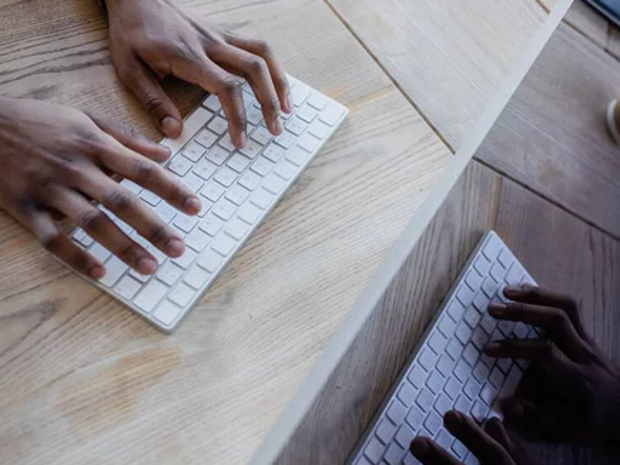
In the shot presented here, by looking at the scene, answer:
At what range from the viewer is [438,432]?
0.49m

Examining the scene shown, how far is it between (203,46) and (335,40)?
0.59 feet

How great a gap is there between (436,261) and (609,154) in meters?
0.30

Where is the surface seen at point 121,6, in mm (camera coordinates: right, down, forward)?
(-229, -275, 674)

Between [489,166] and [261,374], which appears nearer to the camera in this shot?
[261,374]

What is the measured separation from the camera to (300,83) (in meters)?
0.68

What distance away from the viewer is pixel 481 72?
0.74 metres

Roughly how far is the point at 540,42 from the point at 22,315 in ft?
1.72

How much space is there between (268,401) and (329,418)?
0.19 feet

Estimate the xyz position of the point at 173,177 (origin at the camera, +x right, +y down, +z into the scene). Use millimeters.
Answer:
(-140, -56, 571)

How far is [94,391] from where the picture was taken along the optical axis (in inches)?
19.2

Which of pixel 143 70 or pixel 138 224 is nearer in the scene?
pixel 138 224

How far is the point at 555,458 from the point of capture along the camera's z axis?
49cm

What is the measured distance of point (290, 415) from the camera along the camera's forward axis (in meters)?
0.35

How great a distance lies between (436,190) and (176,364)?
0.28 meters

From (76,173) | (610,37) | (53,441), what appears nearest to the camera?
(53,441)

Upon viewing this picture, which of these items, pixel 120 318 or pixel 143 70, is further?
pixel 143 70

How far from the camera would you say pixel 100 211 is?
1.78 ft

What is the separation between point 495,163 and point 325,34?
28 centimetres

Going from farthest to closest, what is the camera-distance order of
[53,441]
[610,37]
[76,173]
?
[610,37] > [76,173] > [53,441]

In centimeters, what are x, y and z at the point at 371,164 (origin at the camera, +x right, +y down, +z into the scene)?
(7, -8, 64)

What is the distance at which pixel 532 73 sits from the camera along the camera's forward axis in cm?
72

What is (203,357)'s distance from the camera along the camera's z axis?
517 mm
